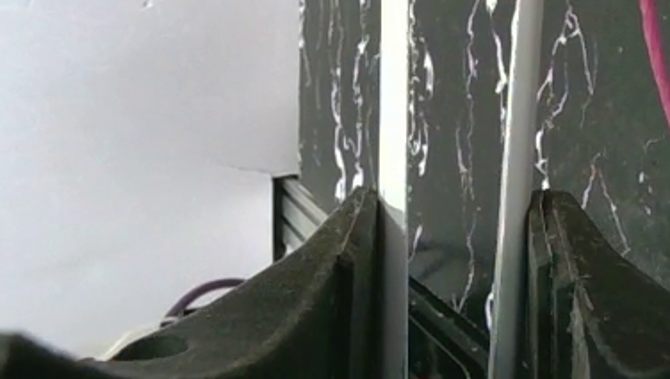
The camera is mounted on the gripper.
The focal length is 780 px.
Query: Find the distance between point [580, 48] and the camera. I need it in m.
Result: approximately 0.321 m
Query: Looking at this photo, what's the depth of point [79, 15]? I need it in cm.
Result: approximately 70.5 cm
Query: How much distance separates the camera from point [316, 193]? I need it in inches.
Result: approximately 27.8 in
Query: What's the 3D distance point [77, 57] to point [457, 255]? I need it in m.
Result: approximately 0.418 m
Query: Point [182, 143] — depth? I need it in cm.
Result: approximately 76.4 cm
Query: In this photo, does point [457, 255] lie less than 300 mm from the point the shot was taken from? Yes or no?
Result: no
